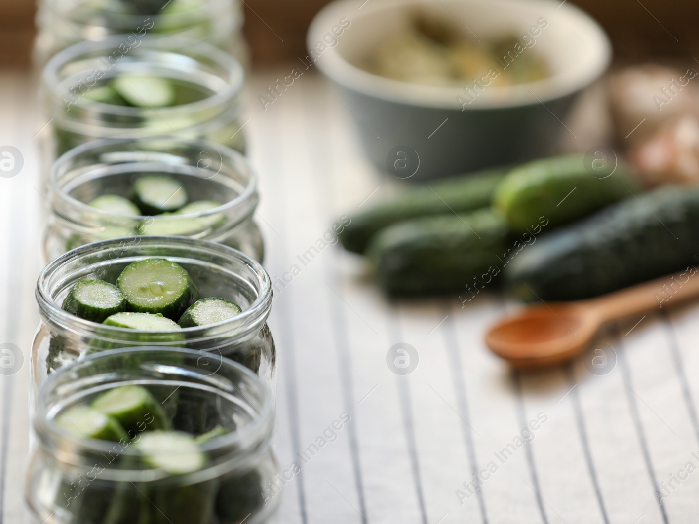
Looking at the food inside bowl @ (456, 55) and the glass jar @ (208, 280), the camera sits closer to the glass jar.
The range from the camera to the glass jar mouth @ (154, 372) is 40.4 cm.
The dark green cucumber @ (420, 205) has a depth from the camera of 73.5 cm.
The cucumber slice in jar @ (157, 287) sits 43.4 cm from the camera.
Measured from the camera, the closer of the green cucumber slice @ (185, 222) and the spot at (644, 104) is the green cucumber slice @ (185, 222).
